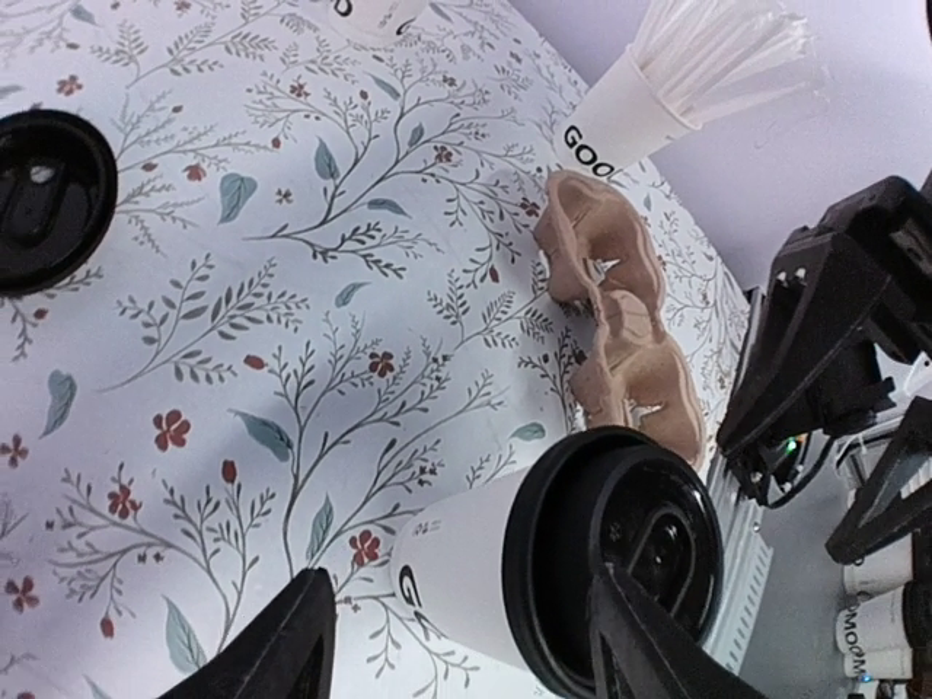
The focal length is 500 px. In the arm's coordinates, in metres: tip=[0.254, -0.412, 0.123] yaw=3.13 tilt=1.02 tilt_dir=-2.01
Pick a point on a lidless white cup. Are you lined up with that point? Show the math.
Lidless white cup: pixel (619, 124)
Going straight down, the gripper lands at: (303, 571)
Error right in the image ≈ 0.177 m
Error up in the image ≈ 0.310 m
Image right, in the arm's axes = (cos(yaw), sin(yaw)) = (cos(3.13), sin(3.13)) = (-1.000, 0.012)
Image up, in the arm's axes = (-sin(yaw), cos(yaw)) = (-0.012, -1.000)
Move = error right × image right + error up × image up = 0.177 × (-1.000, 0.012) + 0.310 × (-0.012, -1.000) = (-0.181, -0.308) m
Goal = tip + move = (0.254, -0.412) + (-0.181, -0.308) = (0.073, -0.720) m
Length of the move = √((-0.181)² + (-0.308)²) = 0.357 m
Lined up (within 0.02 m)? 0.357 ≥ 0.02, so no
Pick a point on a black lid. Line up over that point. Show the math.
Black lid: pixel (56, 159)
Going straight down, the gripper lands at: (303, 571)
Error right in the image ≈ -0.153 m
Error up in the image ≈ 0.153 m
Image right, in the arm's axes = (cos(yaw), sin(yaw)) = (cos(3.13), sin(3.13)) = (-1.000, 0.012)
Image up, in the arm's axes = (-sin(yaw), cos(yaw)) = (-0.012, -1.000)
Move = error right × image right + error up × image up = -0.153 × (-1.000, 0.012) + 0.153 × (-0.012, -1.000) = (0.151, -0.155) m
Goal = tip + move = (0.254, -0.412) + (0.151, -0.155) = (0.405, -0.567) m
Length of the move = √(0.151² + (-0.155)²) = 0.216 m
Lined up before the move (within 0.02 m)? 0.216 ≥ 0.02, so no
